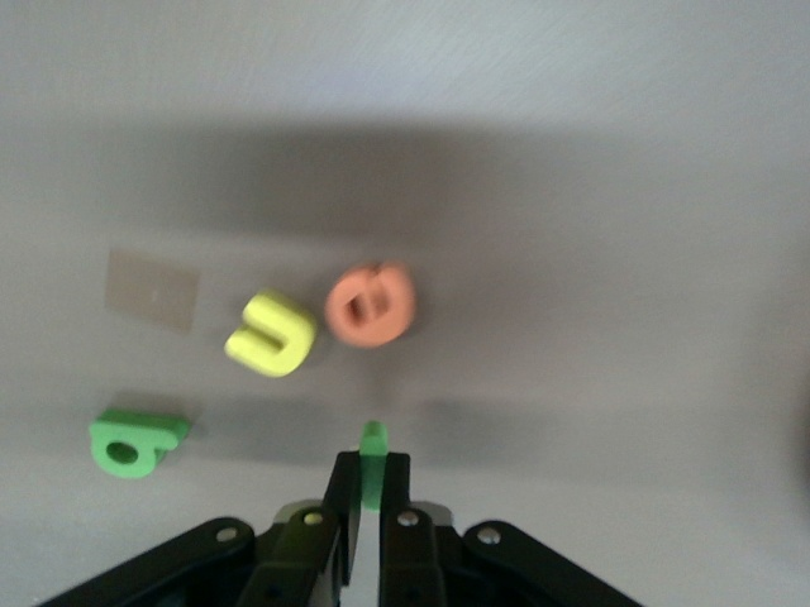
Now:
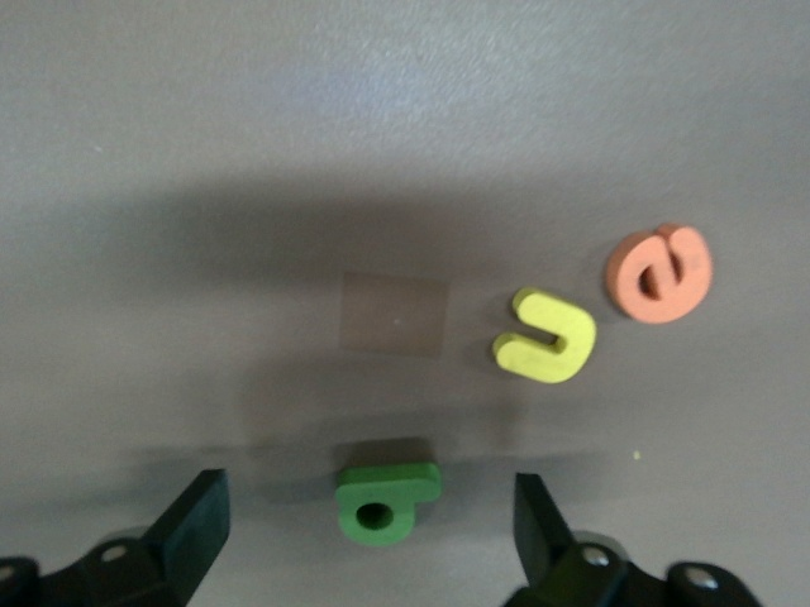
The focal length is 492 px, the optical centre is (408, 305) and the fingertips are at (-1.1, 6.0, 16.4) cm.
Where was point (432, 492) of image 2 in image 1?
[170, 442]
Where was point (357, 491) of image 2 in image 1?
[108, 430]
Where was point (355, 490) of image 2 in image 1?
[106, 428]
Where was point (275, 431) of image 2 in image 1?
[43, 367]
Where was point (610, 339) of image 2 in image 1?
[334, 350]
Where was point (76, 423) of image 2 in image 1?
out of view
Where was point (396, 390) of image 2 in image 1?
[151, 352]
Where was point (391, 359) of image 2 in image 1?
[148, 326]
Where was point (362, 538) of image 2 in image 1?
[111, 468]
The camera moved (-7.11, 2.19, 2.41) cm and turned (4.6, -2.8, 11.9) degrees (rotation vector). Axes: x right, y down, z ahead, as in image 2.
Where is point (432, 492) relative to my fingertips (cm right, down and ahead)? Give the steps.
In image 1: (170, 442)
Lens distortion: small
Without the rotation = (170, 442) rotated by (-4.6, 2.8, -11.9) degrees = (230, 527)
Disparity in x = 230 − 432 = -202 px
Pixels from centre = 230 − 408 = -178 px
Depth = (focal length × move right − pixels from centre × move ahead) ÷ disparity = (492 × (-7.11) − (-178) × 2.41) ÷ (-202) = (-3498.12 − (-428.98)) ÷ (-202) = -3069.14 ÷ (-202) = 15.2 cm
Right of the camera = (x − centre x) × depth ÷ focal length = (432 − 408) × 15.2 ÷ 492 = 0.7 cm
Down from the camera = (y − centre y) × depth ÷ focal length = (492 − 305) × 15.2 ÷ 492 = 5.8 cm
Offset = (right, down, depth) − fingertips = (0.7, 5.8, 15.2) − (-1.1, 6.0, 16.4) = (1.8, -0.2, -1.2) cm
Between the fingers? yes
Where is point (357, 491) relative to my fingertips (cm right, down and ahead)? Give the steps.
In image 1: (108, 430)
Lens distortion: small
Without the rotation = (108, 430) rotated by (-4.6, 2.8, -11.9) degrees = (168, 526)
Disparity in x = 168 − 357 = -189 px
Pixels from centre = 168 − 408 = -240 px
Depth = (focal length × move right − pixels from centre × move ahead) ÷ disparity = (492 × (-7.11) − (-240) × 2.41) ÷ (-189) = (-3498.12 − (-578.4)) ÷ (-189) = -2919.72 ÷ (-189) = 15.4 cm
Right of the camera = (x − centre x) × depth ÷ focal length = (357 − 408) × 15.4 ÷ 492 = -1.6 cm
Down from the camera = (y − centre y) × depth ÷ focal length = (491 − 305) × 15.4 ÷ 492 = 5.8 cm
Offset = (right, down, depth) − fingertips = (-1.6, 5.8, 15.4) − (-1.1, 6.0, 16.4) = (-0.5, -0.2, -1.0) cm
Between the fingers? yes
